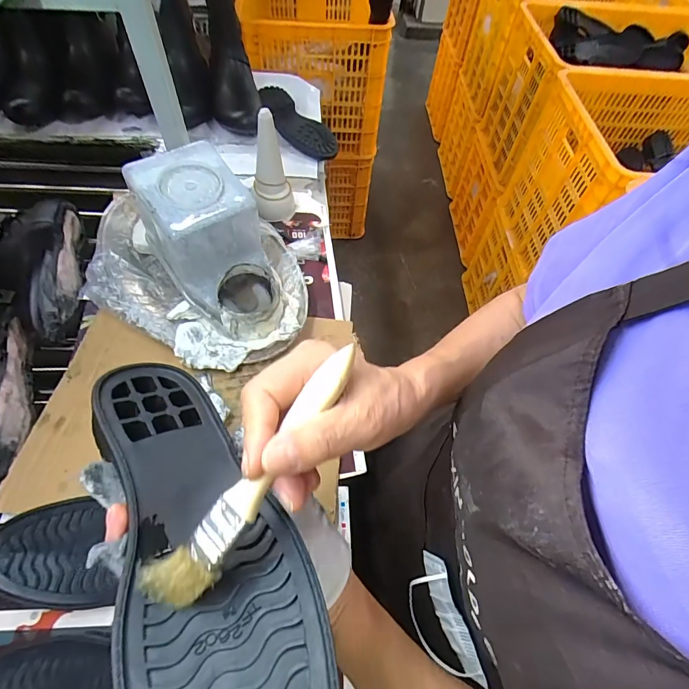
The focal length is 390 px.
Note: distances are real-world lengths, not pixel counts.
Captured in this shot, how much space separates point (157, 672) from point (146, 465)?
9.6 centimetres

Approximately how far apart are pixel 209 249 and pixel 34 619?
367 mm

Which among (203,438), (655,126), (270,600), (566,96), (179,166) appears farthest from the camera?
(655,126)

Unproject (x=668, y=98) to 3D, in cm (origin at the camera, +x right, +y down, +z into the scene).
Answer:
(87.5, -66.3, 105.7)

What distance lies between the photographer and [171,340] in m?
0.453

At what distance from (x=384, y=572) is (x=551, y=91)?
118.0 centimetres

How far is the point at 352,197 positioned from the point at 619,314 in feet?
4.821

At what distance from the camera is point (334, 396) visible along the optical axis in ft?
0.647

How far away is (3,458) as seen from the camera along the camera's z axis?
1.299ft

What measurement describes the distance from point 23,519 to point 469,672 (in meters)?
0.399

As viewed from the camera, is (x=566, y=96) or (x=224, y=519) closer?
(x=224, y=519)

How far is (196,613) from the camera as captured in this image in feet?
0.583

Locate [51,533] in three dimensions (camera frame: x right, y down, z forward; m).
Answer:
(-0.261, 0.169, 0.350)

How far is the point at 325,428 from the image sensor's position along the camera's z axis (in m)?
0.184

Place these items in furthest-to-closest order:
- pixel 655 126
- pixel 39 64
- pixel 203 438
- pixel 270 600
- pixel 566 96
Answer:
pixel 655 126 > pixel 566 96 > pixel 39 64 > pixel 203 438 > pixel 270 600

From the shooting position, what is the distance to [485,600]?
0.217 m

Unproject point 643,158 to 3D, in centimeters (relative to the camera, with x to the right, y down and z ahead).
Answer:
(86.3, -53.8, 113.1)

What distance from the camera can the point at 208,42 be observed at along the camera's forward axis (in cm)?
73.9

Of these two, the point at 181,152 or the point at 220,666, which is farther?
the point at 181,152

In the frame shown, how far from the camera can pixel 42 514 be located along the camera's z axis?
350 mm

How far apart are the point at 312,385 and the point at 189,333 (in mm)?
299

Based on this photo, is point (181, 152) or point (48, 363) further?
point (48, 363)

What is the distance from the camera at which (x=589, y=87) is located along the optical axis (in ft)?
3.260
